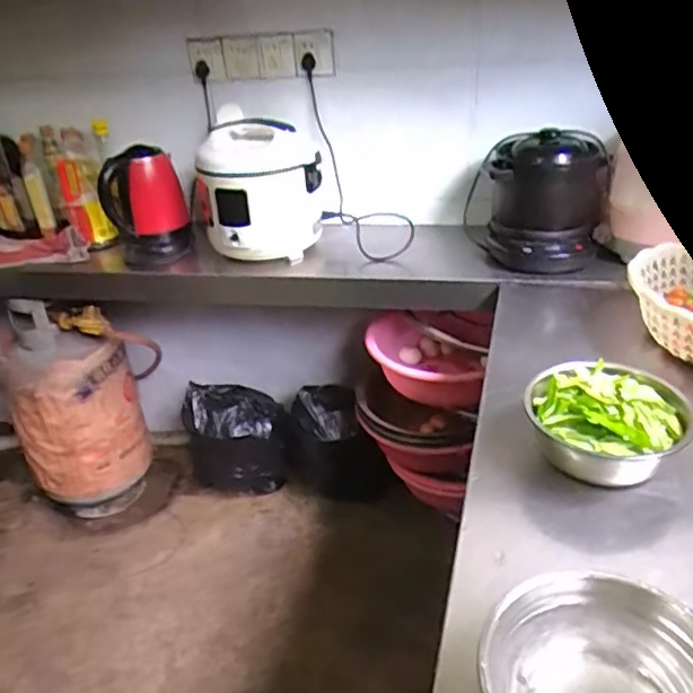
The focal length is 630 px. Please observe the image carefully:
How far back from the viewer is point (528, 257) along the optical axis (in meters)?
1.283

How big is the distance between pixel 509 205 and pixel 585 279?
221 millimetres

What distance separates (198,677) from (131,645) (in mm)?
180

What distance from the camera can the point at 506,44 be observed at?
1.367 m

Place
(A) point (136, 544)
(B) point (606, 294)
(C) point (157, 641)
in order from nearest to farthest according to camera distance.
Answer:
(B) point (606, 294) < (C) point (157, 641) < (A) point (136, 544)

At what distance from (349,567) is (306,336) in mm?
611

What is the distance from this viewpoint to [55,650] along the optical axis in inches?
55.01

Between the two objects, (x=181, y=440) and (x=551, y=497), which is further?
(x=181, y=440)

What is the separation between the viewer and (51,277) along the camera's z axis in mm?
1445

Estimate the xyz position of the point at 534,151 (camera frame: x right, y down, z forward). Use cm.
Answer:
(38.4, -39.8, 129.6)

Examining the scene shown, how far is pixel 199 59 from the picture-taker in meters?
1.467

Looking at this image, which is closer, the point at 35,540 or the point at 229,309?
the point at 229,309

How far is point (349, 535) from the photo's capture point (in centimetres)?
170.5

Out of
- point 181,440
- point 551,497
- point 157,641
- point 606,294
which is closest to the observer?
point 551,497

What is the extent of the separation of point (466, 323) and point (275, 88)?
0.747 meters

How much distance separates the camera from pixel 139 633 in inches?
56.06

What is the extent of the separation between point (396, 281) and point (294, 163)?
0.326m

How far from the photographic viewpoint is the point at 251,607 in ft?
4.729

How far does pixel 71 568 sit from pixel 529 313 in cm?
130.4

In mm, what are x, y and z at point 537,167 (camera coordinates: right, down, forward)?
(388, -363, 1285)

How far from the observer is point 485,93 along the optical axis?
141.6cm

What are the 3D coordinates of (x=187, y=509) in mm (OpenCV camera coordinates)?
(-446, 459, 1783)
